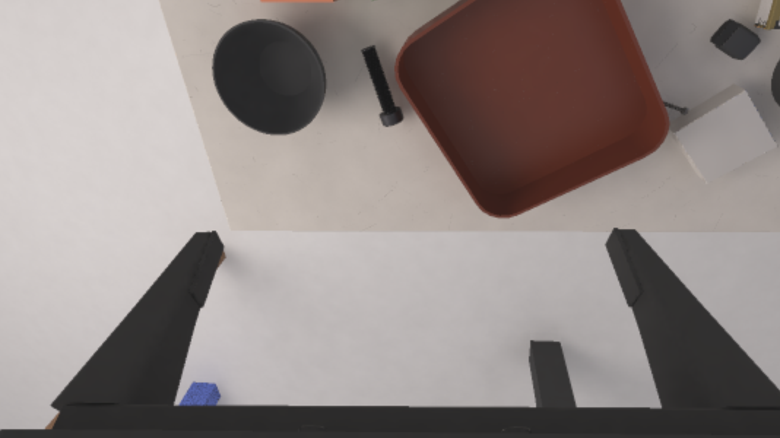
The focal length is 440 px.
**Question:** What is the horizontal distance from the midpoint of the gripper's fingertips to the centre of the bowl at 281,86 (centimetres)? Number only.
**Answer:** 17.8

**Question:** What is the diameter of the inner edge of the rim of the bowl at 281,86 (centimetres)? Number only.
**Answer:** 10.9

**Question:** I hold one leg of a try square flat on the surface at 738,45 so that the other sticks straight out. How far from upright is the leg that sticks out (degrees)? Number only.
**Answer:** 2

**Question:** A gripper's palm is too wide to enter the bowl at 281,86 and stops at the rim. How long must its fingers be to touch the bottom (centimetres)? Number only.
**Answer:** 4.9

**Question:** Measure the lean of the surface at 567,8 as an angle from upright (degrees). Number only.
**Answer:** 90

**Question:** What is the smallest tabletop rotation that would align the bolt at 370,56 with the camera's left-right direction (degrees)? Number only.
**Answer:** 71

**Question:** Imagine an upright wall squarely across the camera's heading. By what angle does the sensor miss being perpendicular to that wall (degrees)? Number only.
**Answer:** 33

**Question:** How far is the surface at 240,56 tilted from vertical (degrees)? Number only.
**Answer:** 35

